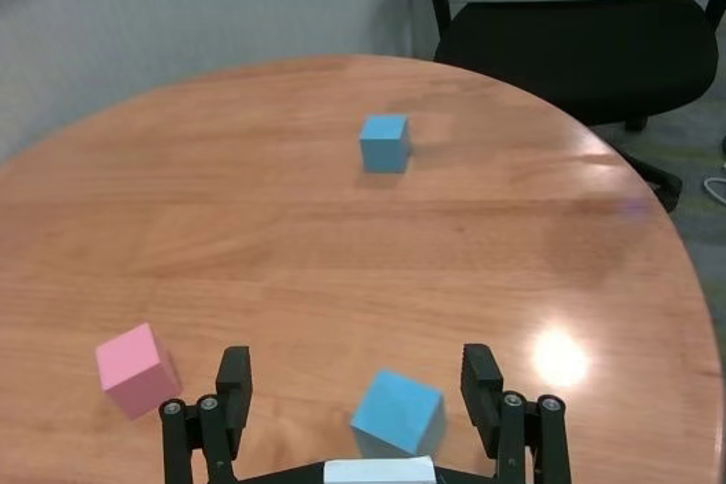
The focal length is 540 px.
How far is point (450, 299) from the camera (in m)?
0.297
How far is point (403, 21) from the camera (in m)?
1.347
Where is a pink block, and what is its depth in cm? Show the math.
Position in the image: (138, 371)
Edges: (118, 336), (154, 407)
Apparent size = √((154 - 118)² + (407 - 336)²) = 80 px
Real size ≈ 4.2 cm
Depth = focal length × real size / apparent size = 540 × 4.2 / 80 = 28.4 cm
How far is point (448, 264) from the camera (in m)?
0.316
